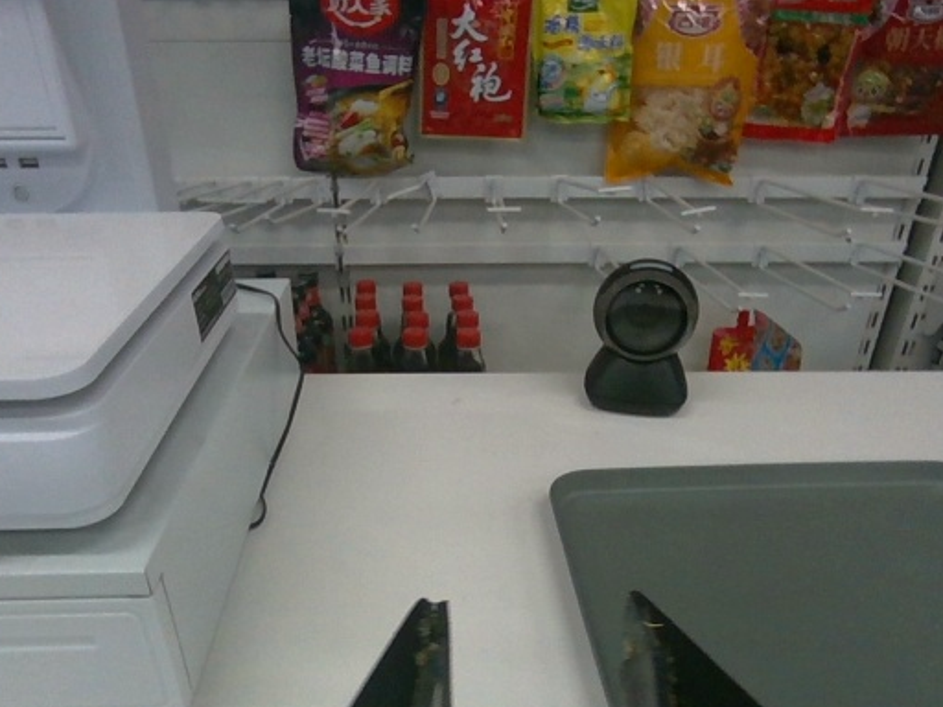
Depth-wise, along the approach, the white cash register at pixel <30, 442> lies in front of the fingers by 19 centimeters.
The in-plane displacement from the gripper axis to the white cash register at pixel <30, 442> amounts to 18 centimeters to the left and 8 centimeters down.
